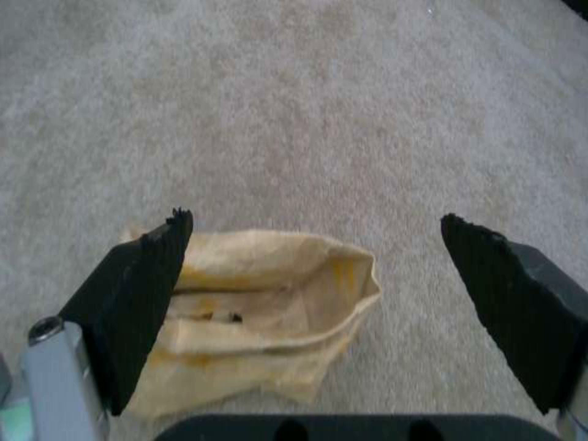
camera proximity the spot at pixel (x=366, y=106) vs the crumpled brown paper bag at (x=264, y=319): the crumpled brown paper bag at (x=264, y=319)
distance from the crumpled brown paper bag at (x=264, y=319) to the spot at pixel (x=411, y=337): 0.138m
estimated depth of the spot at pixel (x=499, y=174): 0.406m
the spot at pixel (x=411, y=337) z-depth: 0.267m
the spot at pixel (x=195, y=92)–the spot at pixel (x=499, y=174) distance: 0.400m
